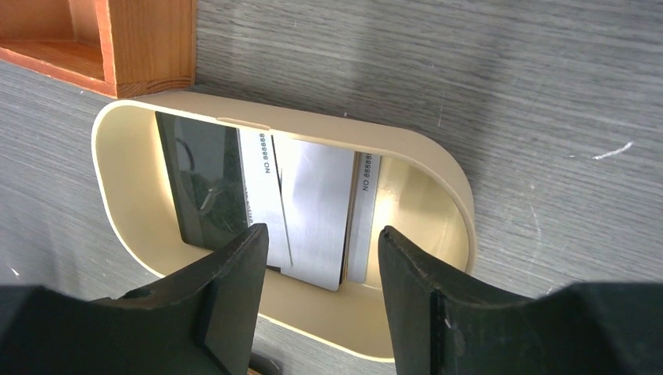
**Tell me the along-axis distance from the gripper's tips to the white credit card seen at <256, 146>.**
4.4 cm.

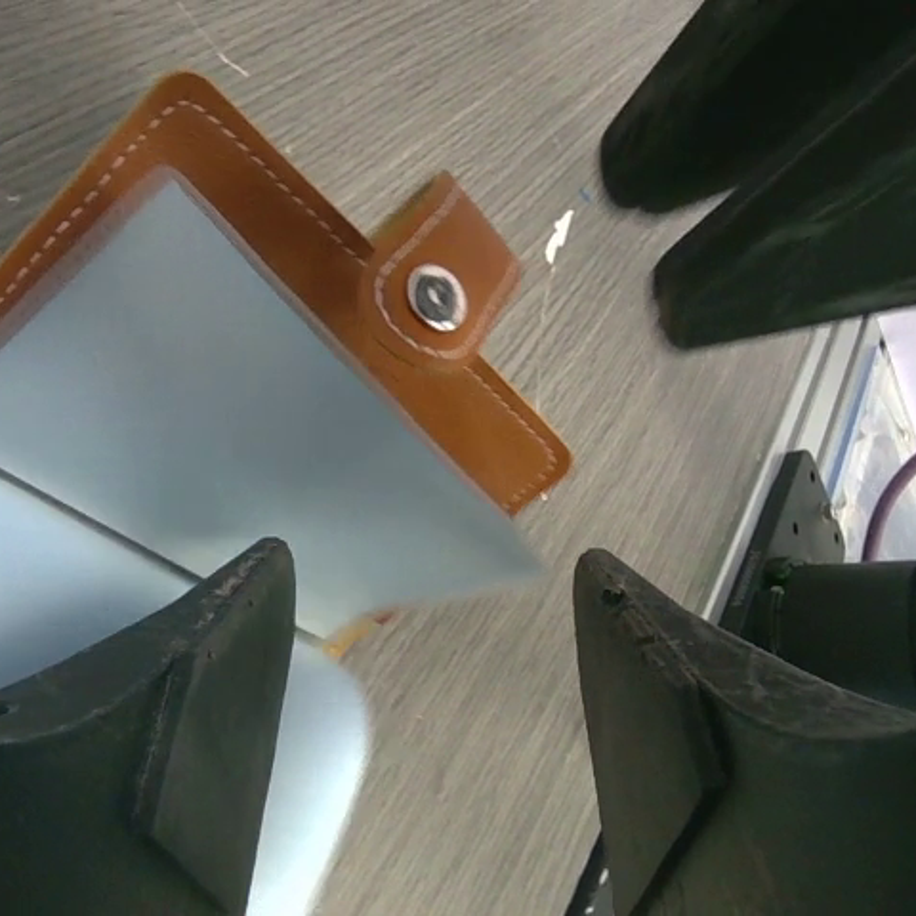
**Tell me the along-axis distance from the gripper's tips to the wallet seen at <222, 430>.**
1.0 cm.

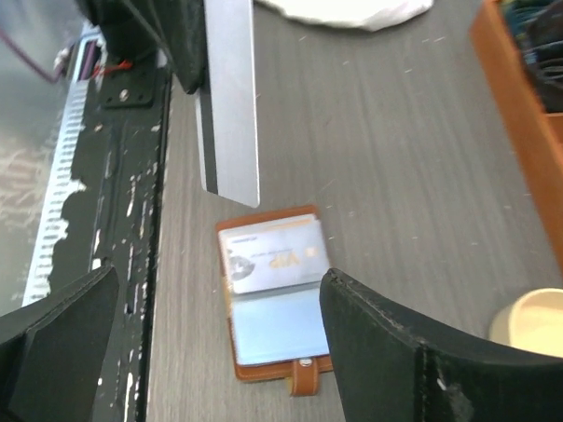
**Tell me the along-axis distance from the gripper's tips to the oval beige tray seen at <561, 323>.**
6.8 cm.

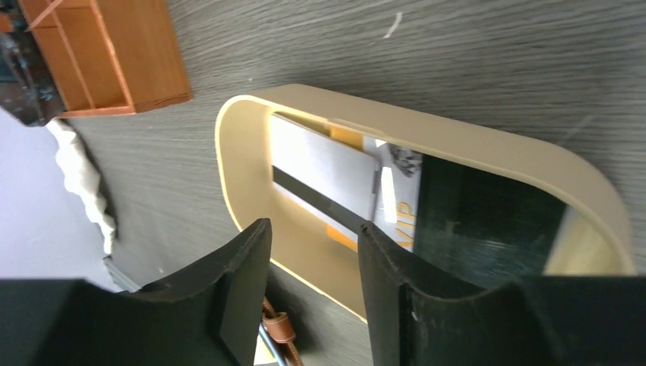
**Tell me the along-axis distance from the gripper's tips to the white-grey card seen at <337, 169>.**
3.6 cm.

